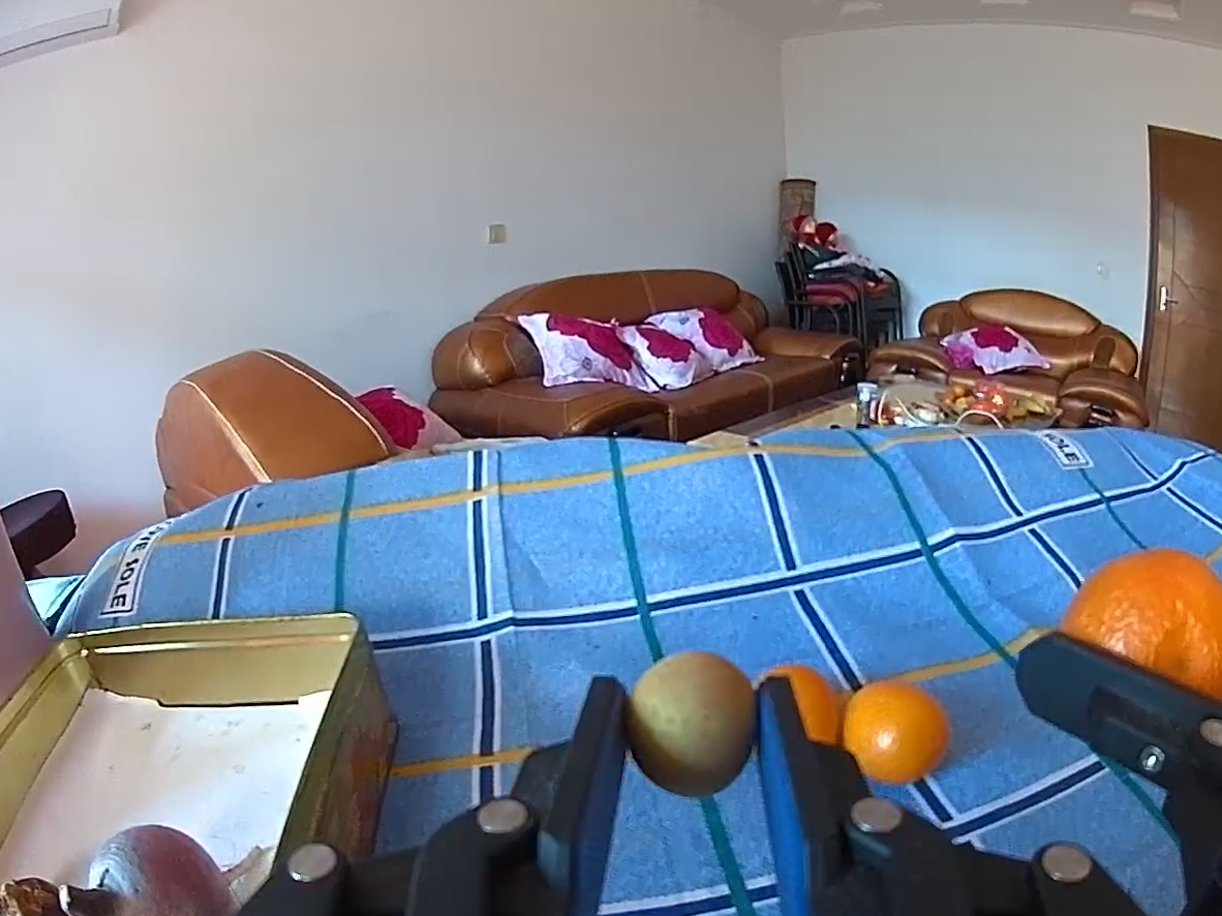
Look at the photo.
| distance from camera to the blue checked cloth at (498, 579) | 31 centimetres |
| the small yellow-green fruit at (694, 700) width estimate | 2 centimetres |
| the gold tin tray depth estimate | 23 centimetres |
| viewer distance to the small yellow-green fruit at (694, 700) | 11 centimetres |
